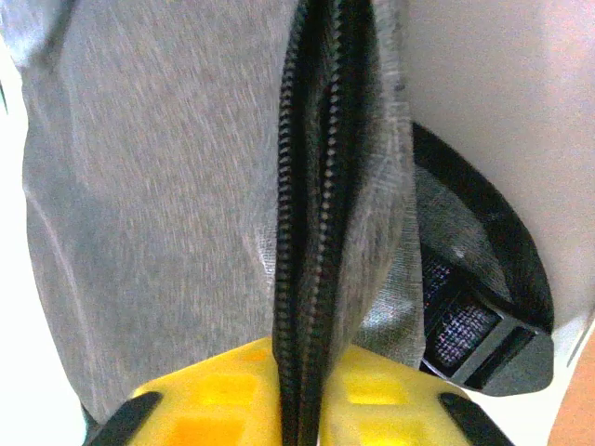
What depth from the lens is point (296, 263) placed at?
0.080 meters

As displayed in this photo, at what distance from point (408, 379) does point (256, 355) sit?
0.104ft

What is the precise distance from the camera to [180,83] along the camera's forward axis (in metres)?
0.167

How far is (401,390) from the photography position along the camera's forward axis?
0.068m

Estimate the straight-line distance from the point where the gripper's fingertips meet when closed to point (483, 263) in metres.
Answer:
0.061

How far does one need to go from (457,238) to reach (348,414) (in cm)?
7.2

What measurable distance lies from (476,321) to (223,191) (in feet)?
0.369

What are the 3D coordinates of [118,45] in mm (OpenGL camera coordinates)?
(-87, 87, -179)

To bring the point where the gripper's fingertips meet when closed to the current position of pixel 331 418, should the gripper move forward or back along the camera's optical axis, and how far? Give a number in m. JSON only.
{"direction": "back", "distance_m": 0.034}

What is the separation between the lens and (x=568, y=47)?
85mm

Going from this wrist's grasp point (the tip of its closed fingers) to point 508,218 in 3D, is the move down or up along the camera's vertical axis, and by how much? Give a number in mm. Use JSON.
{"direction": "up", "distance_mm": 35}

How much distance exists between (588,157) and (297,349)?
0.084 meters

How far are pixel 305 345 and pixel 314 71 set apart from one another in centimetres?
6.0

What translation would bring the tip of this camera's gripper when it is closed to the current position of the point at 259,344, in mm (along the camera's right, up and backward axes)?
(-10, 5, 9)

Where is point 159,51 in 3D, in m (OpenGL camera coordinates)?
(-0.064, 0.080, -0.169)

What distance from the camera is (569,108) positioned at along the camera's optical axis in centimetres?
8.8

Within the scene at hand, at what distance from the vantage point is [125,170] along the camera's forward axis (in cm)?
18.9

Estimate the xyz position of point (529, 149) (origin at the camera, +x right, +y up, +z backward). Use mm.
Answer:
(62, 20, -96)

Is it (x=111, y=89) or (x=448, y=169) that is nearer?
(x=448, y=169)

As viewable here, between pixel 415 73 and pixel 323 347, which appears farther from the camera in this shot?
pixel 415 73

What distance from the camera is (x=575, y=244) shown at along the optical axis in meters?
0.095

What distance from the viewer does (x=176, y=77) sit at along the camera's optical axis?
16.7 cm

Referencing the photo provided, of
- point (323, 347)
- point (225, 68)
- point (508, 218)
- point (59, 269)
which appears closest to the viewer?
point (323, 347)

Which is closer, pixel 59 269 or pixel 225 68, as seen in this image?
pixel 225 68

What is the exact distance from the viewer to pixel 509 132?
0.320 feet

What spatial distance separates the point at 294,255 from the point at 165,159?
4.82 inches

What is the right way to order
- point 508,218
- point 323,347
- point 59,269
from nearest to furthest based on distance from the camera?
1. point 323,347
2. point 508,218
3. point 59,269
